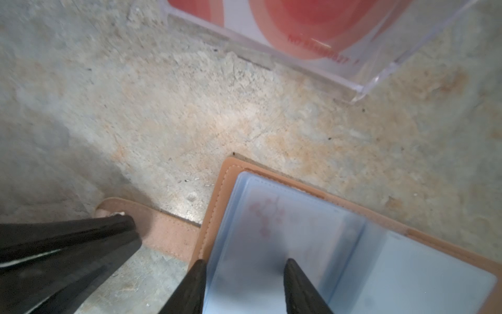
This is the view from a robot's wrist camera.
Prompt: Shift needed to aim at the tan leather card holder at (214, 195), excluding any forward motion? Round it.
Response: Slide 2 cm to the left and 3 cm up.

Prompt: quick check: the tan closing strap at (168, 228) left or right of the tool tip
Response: Left.

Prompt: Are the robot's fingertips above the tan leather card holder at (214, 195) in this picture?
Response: No.

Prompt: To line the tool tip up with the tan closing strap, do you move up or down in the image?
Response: Shift up.

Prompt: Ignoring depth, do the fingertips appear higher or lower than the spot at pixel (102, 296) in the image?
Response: The fingertips are higher in the image.

